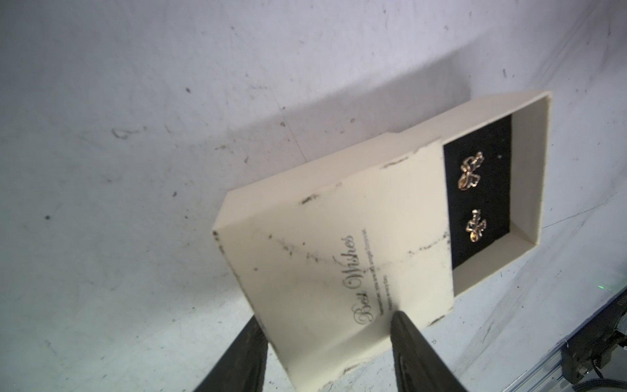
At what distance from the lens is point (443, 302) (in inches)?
3.84

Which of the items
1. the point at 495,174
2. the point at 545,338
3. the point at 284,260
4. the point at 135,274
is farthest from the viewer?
the point at 545,338

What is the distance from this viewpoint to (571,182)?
159mm

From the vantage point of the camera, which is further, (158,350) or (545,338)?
(545,338)

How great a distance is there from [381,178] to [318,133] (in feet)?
0.12

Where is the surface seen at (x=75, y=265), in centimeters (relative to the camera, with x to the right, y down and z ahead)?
(-9.0, 2.4, 8.1)

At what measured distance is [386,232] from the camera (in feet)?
0.25

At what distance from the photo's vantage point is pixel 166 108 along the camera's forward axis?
7.5 cm

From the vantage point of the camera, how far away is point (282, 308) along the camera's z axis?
0.233ft

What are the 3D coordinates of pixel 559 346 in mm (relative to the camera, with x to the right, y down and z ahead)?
(266, 157, 243)

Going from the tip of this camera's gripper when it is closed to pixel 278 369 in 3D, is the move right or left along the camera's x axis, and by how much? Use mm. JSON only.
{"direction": "left", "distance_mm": 24}

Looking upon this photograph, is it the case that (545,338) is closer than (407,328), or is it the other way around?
(407,328)

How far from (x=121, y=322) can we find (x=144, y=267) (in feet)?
0.09

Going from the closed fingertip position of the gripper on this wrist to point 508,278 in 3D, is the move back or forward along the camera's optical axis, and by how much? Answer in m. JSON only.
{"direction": "forward", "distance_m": 0.075}

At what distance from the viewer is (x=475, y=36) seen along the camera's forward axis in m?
0.10

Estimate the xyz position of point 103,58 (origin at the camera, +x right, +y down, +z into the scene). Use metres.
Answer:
(-0.066, -0.039, 0.067)

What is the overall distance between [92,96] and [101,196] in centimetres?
3.1

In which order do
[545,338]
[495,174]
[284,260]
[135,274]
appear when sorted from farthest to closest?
[545,338], [495,174], [135,274], [284,260]

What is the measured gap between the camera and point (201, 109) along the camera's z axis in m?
0.08

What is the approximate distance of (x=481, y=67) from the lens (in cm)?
10.8

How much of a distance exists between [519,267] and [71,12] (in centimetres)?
27.0

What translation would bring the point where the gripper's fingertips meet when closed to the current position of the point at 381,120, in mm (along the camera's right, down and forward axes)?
(28, -82, 4)

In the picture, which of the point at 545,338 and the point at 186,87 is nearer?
the point at 186,87

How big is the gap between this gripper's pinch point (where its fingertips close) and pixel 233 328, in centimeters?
4.7

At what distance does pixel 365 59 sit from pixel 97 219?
0.379 feet

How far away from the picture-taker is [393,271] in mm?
82
